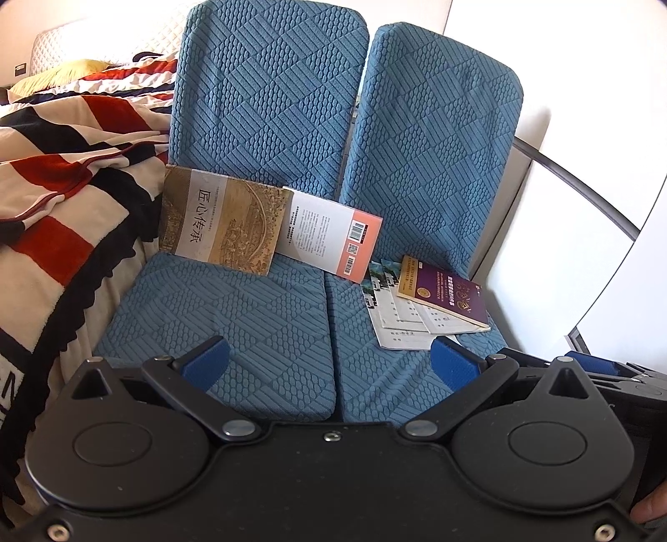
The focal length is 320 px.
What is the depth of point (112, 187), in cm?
47.5
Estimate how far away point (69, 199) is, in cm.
38.7
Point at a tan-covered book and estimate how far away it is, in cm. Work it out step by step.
Pixel: (214, 219)
Opposite edges: (210, 262), (229, 176)
Size in pixels = sqrt((229 - 210)^2 + (262 - 176)^2) = 88 px
Physical size ≈ 18.2 cm
Distance from the camera = focal length * physical size / size in pixels = 320 * 18.2 / 88 = 66.2 cm
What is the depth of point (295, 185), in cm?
64.8
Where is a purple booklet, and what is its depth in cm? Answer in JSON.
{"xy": [422, 283], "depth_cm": 70.7}
